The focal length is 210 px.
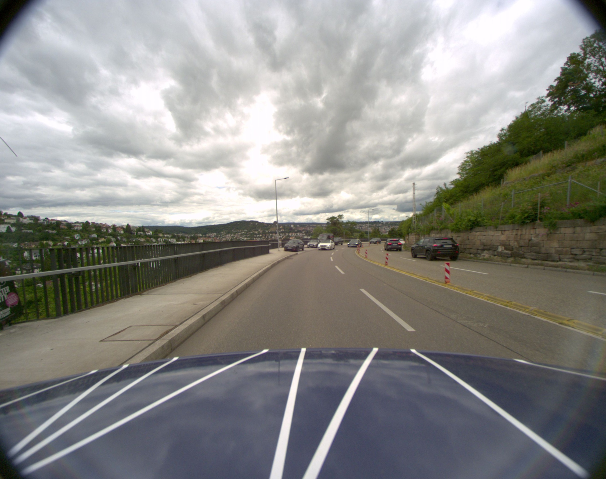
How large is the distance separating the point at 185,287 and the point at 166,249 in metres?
1.42

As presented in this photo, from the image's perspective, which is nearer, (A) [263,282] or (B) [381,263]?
(A) [263,282]

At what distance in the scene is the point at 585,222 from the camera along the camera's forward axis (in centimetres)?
828

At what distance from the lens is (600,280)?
7520mm

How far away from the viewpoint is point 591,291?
612 cm

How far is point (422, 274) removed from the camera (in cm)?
954

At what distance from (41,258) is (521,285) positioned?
12.6 metres

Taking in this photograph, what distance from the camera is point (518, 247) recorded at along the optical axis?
10957 mm

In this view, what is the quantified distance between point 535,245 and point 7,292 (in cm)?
1690

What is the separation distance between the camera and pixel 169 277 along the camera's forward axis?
7252 millimetres

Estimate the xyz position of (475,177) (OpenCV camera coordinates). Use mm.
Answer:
(20200, -7643, 25150)

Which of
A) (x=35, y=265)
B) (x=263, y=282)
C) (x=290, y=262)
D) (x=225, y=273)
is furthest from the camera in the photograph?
(x=290, y=262)

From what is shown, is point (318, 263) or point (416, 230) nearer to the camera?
point (318, 263)

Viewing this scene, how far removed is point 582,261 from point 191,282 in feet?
49.7

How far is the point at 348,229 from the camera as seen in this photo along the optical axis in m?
71.6

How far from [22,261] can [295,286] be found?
6187mm

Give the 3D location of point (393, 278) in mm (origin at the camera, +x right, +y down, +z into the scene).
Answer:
(3710, 1508, 8823)

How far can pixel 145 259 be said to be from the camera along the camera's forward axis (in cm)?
622

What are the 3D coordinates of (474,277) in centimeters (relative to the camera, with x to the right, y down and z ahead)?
(704, 145, 881)

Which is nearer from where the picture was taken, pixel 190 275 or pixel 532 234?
pixel 190 275

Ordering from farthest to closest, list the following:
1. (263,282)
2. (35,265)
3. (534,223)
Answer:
(534,223) → (263,282) → (35,265)

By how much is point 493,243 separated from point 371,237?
63779 mm

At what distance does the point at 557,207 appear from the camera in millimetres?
10593
